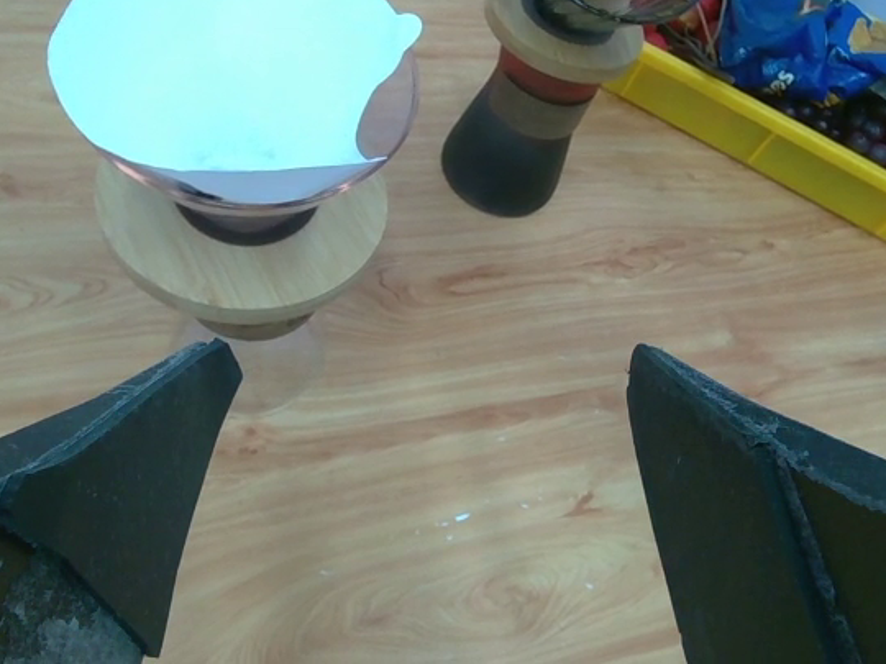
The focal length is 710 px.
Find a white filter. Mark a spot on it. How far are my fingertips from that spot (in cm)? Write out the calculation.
Where the fingertips would meet: at (423, 360), depth ~ 14.9 cm
White filter: at (230, 41), depth ~ 22.4 cm
Ahead = object depth - fingertip depth = 22.4 - 14.9 = 7.5 cm
Right of the fingertips ~ -6.2 cm
Down from the fingertips ~ -9.2 cm
Total distance = sqrt(ahead**2 + right**2 + down**2) = sqrt(7.5**2 + (-6.2)**2 + (-9.2)**2) = 13.4 cm
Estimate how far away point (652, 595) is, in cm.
39.3
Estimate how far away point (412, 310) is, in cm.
45.6
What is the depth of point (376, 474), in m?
0.392
